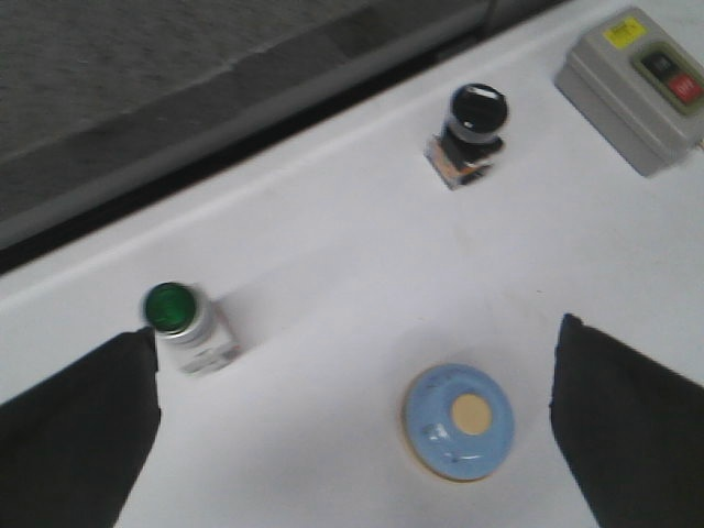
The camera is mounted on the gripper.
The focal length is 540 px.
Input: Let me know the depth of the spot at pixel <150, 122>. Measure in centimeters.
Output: 26.7 centimeters
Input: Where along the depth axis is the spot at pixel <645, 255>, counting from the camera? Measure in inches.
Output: 14.0 inches
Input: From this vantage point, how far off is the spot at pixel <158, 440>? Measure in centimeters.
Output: 28.7 centimeters
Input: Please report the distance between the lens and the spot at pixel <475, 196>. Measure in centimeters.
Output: 36.4 centimeters
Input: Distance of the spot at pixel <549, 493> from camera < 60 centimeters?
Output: Yes
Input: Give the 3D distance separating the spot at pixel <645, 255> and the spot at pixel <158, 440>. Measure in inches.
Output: 12.5 inches
